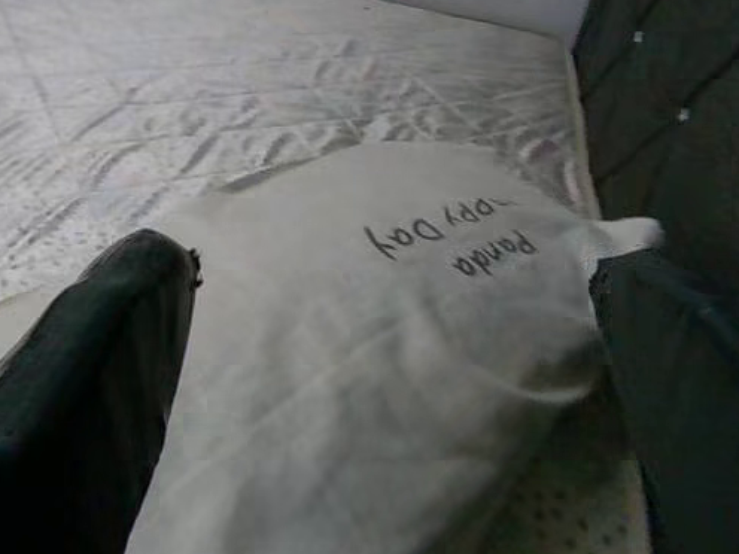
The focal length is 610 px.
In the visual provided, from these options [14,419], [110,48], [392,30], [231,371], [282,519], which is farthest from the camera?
[392,30]

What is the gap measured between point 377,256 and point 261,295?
83 mm

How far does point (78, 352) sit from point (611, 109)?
2.931 ft

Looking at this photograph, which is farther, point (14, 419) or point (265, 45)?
point (265, 45)

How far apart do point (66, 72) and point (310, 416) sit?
0.751 m

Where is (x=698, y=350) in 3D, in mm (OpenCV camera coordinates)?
(40, 9, 75)

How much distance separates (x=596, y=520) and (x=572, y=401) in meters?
0.113

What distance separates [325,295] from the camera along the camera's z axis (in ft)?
1.179

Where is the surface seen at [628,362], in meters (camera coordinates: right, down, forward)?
(0.040, 0.013, 0.095)

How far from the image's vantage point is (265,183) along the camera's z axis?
472mm

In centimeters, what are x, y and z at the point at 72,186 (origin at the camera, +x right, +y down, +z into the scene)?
(-32.8, -9.9, 65.4)

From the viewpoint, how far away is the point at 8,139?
0.697 metres

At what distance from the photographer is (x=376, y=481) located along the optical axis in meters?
0.304

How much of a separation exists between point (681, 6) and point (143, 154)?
0.647m

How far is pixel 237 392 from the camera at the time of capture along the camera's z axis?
30.5cm

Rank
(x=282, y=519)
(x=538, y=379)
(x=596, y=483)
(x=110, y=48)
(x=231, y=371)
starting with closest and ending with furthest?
(x=282, y=519) → (x=231, y=371) → (x=538, y=379) → (x=596, y=483) → (x=110, y=48)

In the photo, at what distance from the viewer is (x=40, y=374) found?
0.060m

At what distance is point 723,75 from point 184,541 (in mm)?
565

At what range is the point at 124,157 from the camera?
2.325 ft

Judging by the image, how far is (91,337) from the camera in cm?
6.6

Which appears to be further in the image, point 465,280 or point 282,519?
point 465,280

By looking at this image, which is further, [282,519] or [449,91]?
[449,91]

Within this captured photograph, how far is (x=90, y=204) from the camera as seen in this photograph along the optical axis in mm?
638
